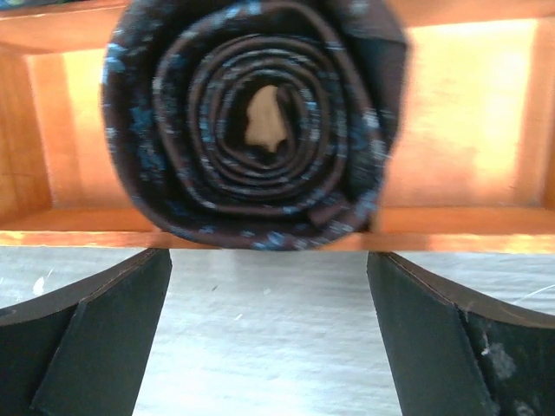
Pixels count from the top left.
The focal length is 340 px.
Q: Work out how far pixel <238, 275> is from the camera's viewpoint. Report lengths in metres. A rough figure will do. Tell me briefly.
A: That's 0.19 m.
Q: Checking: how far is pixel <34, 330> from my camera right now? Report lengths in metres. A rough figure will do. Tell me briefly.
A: 0.07 m, roughly.
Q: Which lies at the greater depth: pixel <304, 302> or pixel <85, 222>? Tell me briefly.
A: The farther one is pixel <304, 302>.
